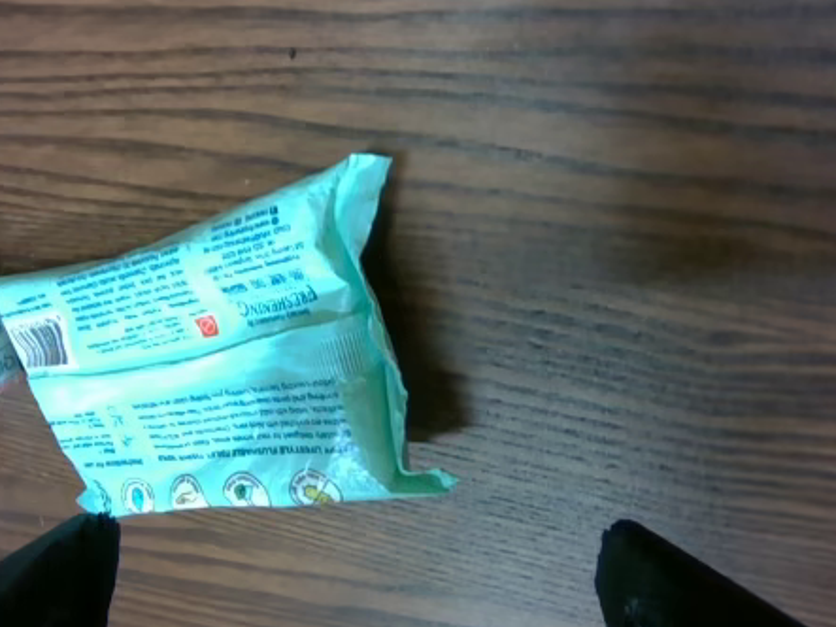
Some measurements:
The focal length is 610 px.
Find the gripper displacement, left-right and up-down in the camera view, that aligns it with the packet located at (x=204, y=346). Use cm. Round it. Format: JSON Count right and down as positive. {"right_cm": -4, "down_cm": -1}
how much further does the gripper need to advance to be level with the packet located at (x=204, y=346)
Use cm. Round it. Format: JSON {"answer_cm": 6}
